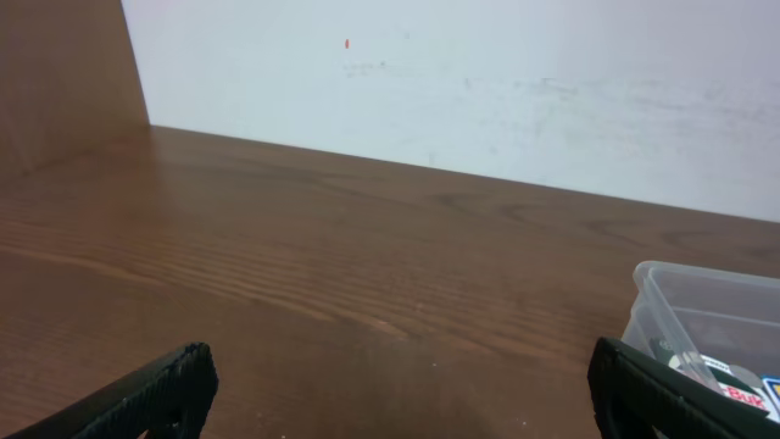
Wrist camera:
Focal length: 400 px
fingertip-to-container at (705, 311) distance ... 11.8 inches.
